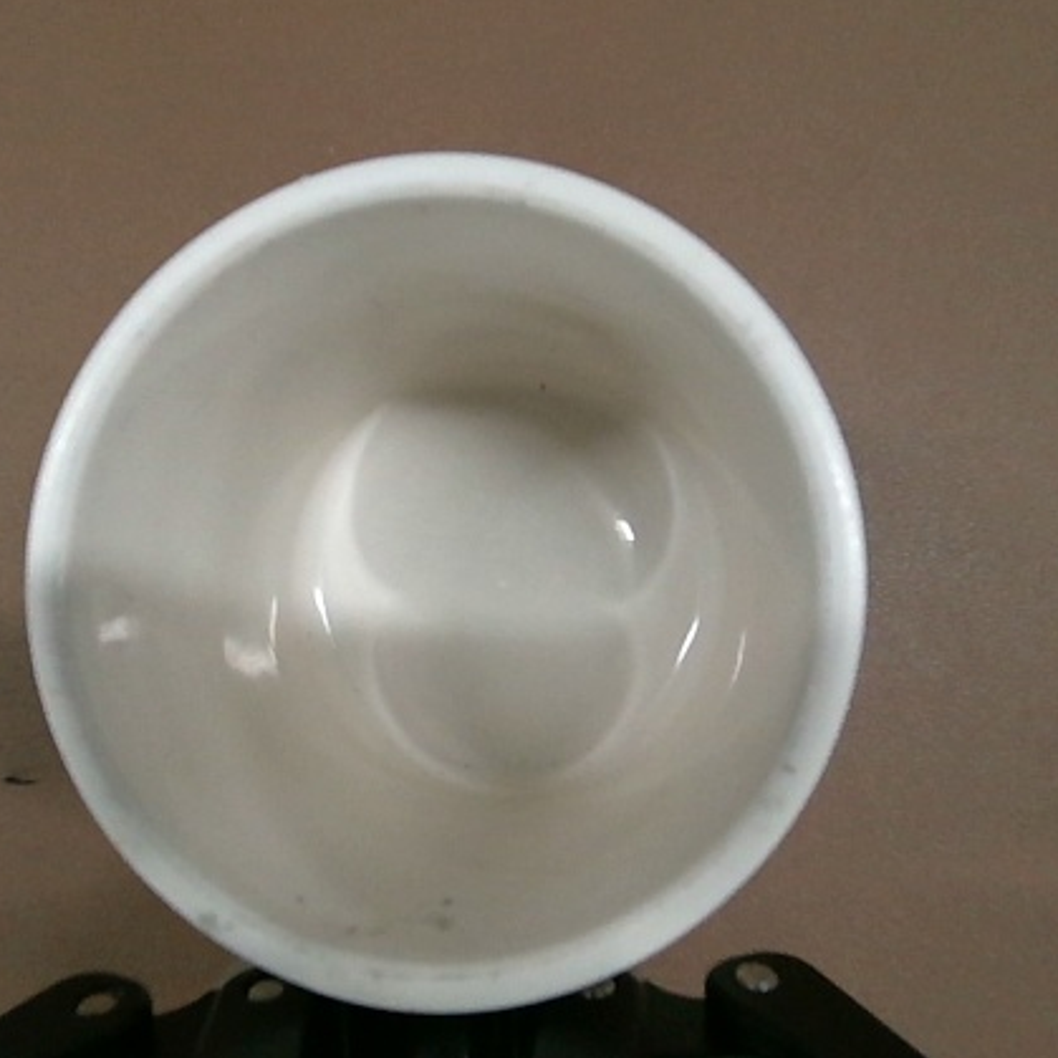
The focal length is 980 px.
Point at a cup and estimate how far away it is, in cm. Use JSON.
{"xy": [448, 564], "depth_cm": 18.8}
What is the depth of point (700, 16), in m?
0.21
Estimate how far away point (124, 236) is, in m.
0.20
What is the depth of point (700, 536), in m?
0.17
